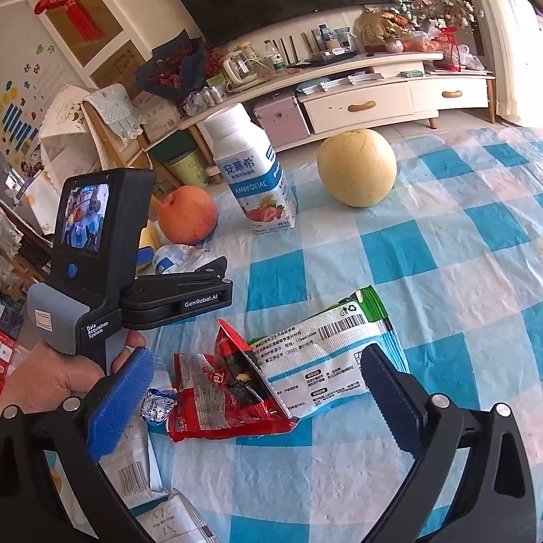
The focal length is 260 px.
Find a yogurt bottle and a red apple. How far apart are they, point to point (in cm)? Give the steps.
Yogurt bottle: pixel (244, 155), depth ~ 20.9 cm
Red apple: pixel (189, 214), depth ~ 29.2 cm
Difference across the image ~ 7.7 cm
Depth difference = 29.2 - 20.9 = 8.3 cm
Distance = sqrt(difference across the image**2 + depth difference**2) = sqrt(7.7**2 + 8.3**2) = 11.3 cm
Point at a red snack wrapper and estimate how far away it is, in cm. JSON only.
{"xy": [226, 398], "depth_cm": 15.7}
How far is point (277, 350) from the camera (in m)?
0.17
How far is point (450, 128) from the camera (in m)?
0.92
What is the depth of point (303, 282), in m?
0.22
